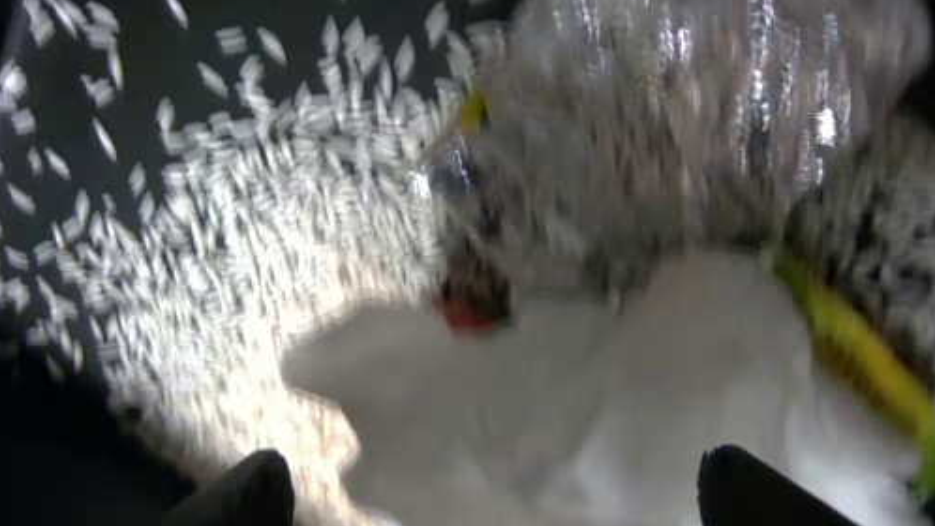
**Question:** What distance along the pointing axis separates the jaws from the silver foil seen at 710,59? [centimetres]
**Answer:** 6.2 centimetres.

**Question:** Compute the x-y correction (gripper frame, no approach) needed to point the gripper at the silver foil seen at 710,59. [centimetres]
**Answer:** Right 4.5 centimetres, then up 5.5 centimetres.

